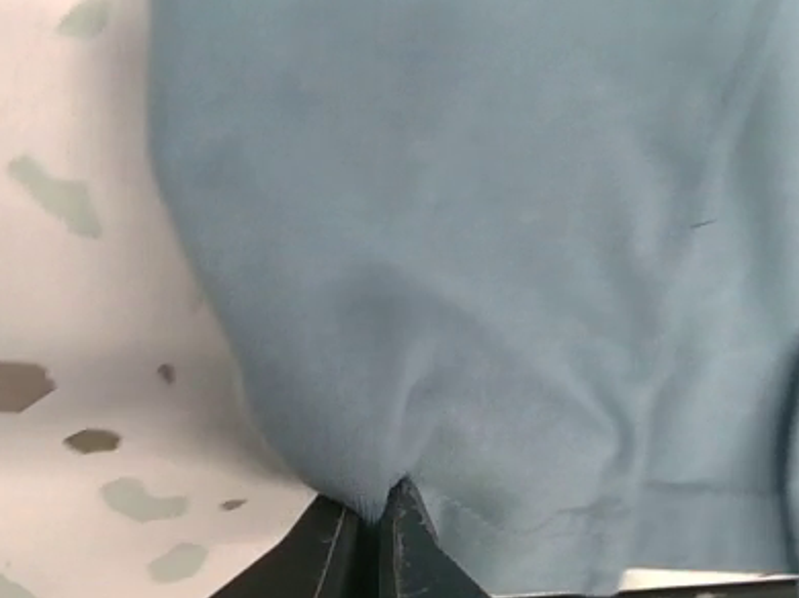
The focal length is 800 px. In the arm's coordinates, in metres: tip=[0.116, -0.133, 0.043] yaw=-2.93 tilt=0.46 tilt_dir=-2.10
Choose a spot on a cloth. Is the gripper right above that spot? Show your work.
Cloth: pixel (613, 197)
Going straight down, the gripper lands at: (338, 420)
Offset right in the image ≈ 0.065 m
Offset up in the image ≈ 0.040 m
Image right, in the arm's axes = (cos(yaw), sin(yaw)) = (cos(-2.93), sin(-2.93)) = (-0.978, -0.210)
Image up, in the arm's axes = (-sin(yaw), cos(yaw)) = (0.210, -0.978)
Move = offset right × image right + offset up × image up = 0.065 × (-0.978, -0.210) + 0.040 × (0.210, -0.978) = (-0.055, -0.053) m
Target = tip + move = (0.116, -0.133) + (-0.055, -0.053) = (0.061, -0.186) m
Length of the move = √((-0.055)² + (-0.053)²) = 0.076 m
Lined up (within 0.02 m)? 0.076 ≥ 0.02, so no
